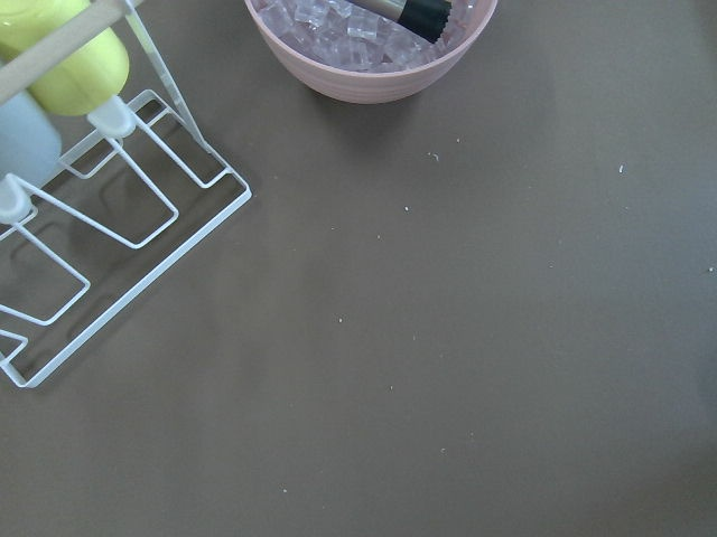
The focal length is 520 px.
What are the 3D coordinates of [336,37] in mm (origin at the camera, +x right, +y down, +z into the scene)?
(-18, -190, 422)

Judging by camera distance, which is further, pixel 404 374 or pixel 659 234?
pixel 659 234

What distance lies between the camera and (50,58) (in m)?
0.27

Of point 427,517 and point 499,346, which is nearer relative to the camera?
point 427,517

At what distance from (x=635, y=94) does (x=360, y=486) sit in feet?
1.38

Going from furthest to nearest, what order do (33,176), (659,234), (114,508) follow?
1. (659,234)
2. (114,508)
3. (33,176)

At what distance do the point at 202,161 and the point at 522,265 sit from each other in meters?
0.28

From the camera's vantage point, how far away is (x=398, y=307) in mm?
421

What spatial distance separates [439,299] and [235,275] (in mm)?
167

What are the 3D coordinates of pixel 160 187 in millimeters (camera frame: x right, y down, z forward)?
(-166, -71, 438)

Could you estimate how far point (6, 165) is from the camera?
12.73 inches

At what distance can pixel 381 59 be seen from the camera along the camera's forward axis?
16.69 inches

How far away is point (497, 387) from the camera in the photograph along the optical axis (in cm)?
40.9

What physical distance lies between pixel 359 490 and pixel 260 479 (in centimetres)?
7.3

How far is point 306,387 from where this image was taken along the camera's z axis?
403mm

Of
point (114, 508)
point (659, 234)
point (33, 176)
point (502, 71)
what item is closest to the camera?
point (33, 176)

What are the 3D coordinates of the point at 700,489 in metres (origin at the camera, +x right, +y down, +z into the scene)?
(0.262, 0.167, 0.397)

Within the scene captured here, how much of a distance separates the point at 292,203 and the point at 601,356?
0.28 m

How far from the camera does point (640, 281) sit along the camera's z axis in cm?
43.6

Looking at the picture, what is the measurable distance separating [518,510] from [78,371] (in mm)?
348

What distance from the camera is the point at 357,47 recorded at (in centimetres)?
41.8

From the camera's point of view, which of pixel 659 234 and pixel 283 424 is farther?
pixel 659 234

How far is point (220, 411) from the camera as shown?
1.299 feet
